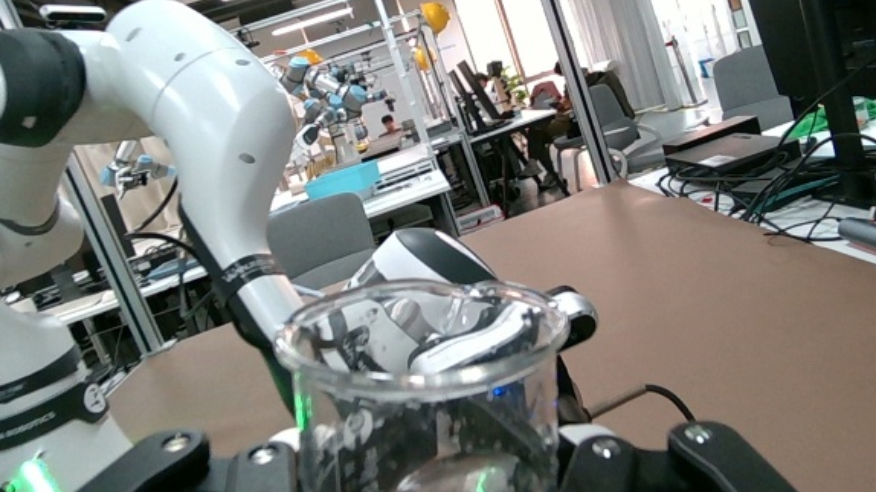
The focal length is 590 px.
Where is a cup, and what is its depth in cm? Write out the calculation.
Position in the image: (425, 379)
Edges: (296, 411), (556, 411)
Apparent size = 556 - 296 = 260 px
Physical size ≈ 4.9 cm
Distance = focal length · physical size / apparent size = 590 · 4.9 / 260 = 11.1 cm
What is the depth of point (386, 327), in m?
0.140
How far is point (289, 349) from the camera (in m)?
0.114
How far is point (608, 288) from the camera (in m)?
0.869
